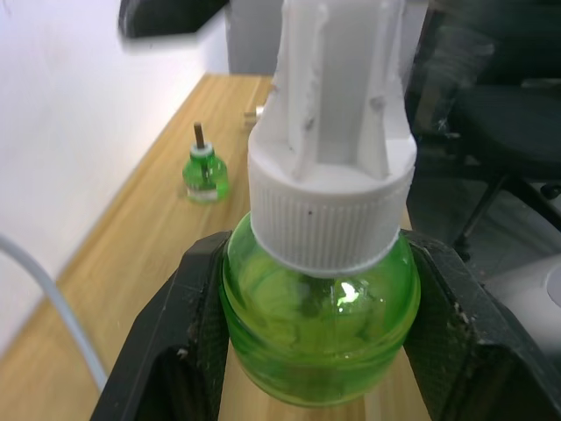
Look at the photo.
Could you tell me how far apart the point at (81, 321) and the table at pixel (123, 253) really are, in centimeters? about 6.3 cm
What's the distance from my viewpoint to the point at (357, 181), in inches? about 2.2 in
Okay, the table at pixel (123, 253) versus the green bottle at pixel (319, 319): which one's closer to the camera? the green bottle
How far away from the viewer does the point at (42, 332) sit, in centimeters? about 22.9 cm
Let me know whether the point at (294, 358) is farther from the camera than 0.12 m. no
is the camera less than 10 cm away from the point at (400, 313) yes
